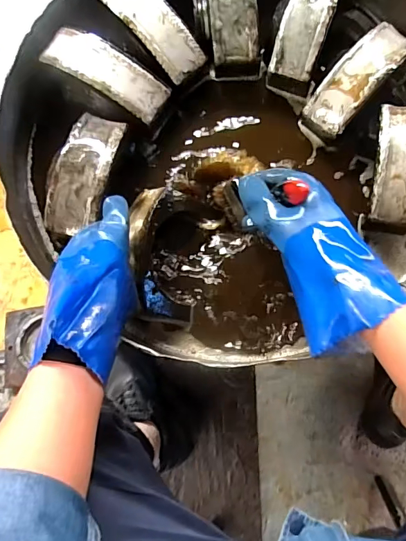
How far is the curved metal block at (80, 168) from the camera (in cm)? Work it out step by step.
Opposite edges: (98, 117), (58, 236)
True size ≈ 15.2 cm
Apparent size = √((98 - 58)² + (236 - 117)²) = 126 px
Focal length ≈ 410 px
Distance from the camera = focal length × true size / apparent size = 410 × 15.2 / 126 = 49.5 cm
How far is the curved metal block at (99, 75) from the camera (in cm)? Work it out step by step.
Opposite edges: (53, 38), (163, 105)
True size ≈ 16.7 cm
Apparent size = √((163 - 53)² + (105 - 38)²) = 129 px
Distance from the camera = focal length × true size / apparent size = 410 × 16.7 / 129 = 53.1 cm
